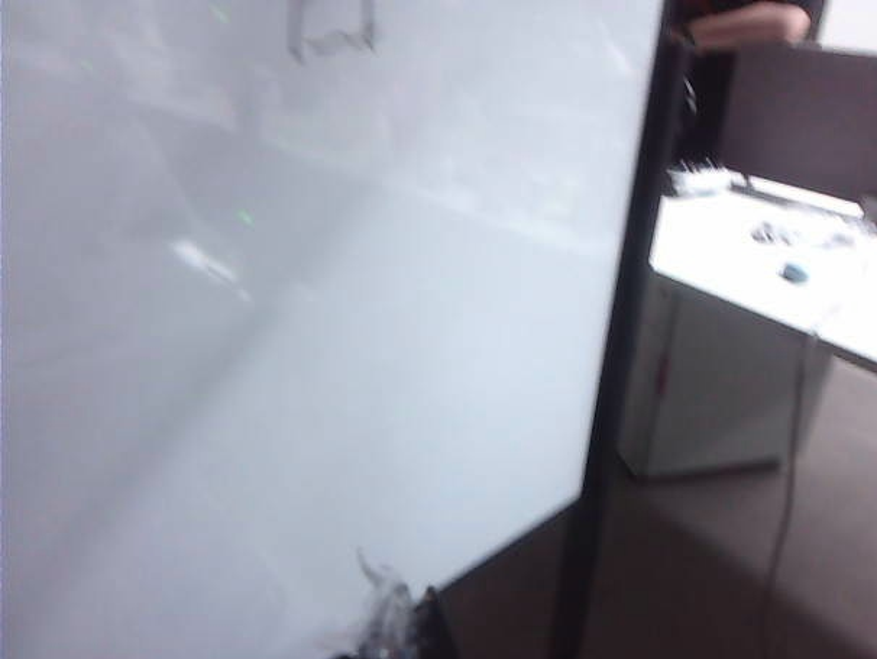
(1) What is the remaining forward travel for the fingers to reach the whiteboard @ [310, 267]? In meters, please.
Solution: ~0.318 meters
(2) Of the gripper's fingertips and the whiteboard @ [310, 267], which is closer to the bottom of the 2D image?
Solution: the gripper's fingertips
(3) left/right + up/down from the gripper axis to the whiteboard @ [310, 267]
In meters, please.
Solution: left by 0.097 meters and down by 0.075 meters
